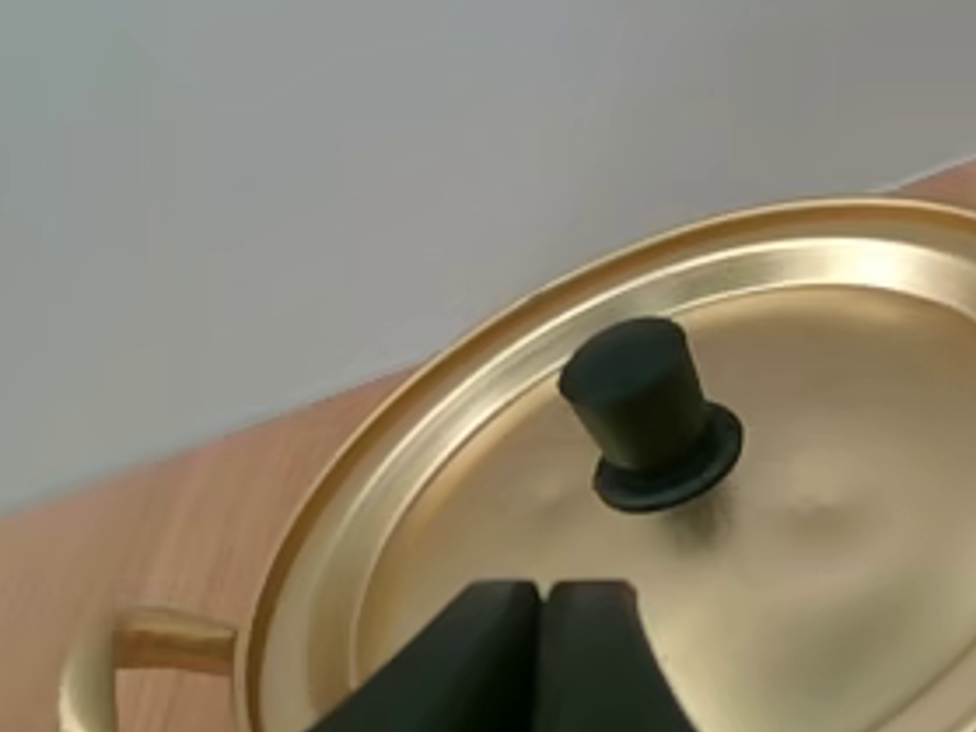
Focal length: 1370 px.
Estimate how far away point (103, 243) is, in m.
0.429
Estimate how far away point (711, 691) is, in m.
0.197
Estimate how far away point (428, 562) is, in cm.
26.2
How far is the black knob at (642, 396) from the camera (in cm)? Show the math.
Real size ~ 3.2 cm
Edge pixels: (613, 328), (687, 502)
Apparent size = sqrt((687 - 613)**2 + (502 - 328)**2) = 189 px
Distance from the camera = focal length * real size / apparent size = 1370 * 3.2 / 189 = 23.2 cm
